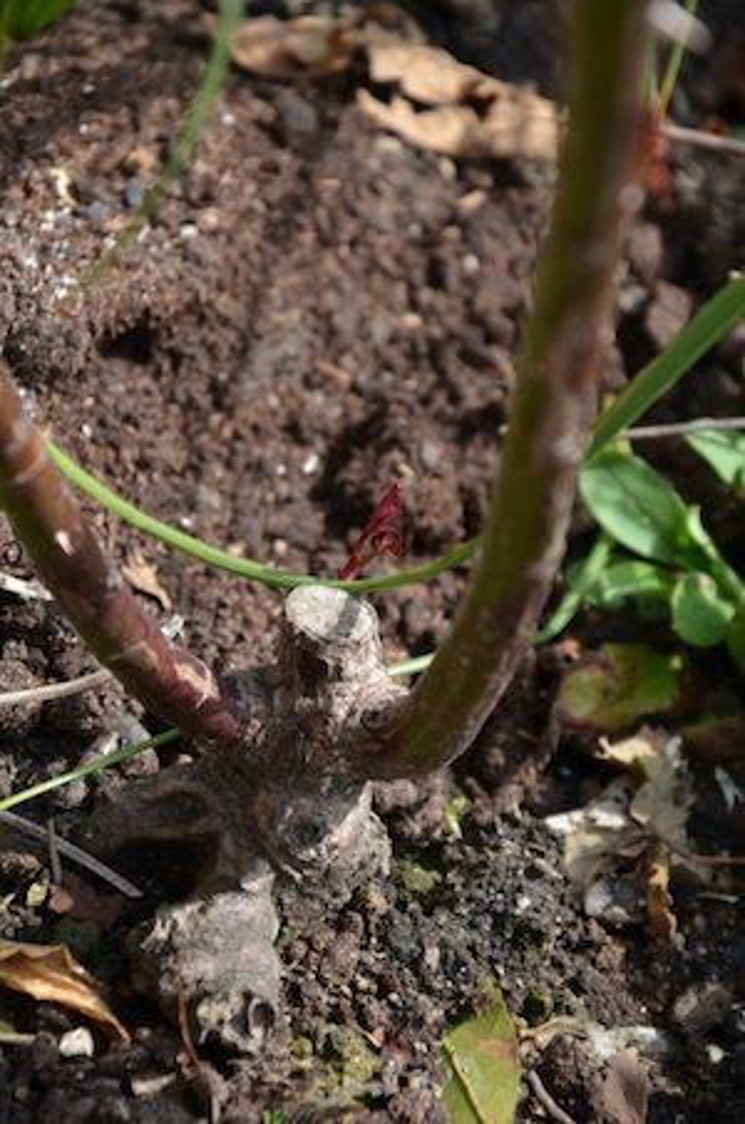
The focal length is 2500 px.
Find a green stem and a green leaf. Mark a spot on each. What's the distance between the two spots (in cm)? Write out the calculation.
Green stem: at (227, 557), depth ≈ 40.8 cm
Green leaf: at (483, 1068), depth ≈ 41.7 cm
Offset across the image ≈ 9.5 cm
Depth offset = 41.7 − 40.8 = 0.9 cm
Distance = √(offset across the image² + depth offset²) = √(9.5² + 0.9²) = 9.5 cm
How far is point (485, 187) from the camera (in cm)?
56.6
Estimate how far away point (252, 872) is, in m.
0.41
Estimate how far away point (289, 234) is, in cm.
53.5
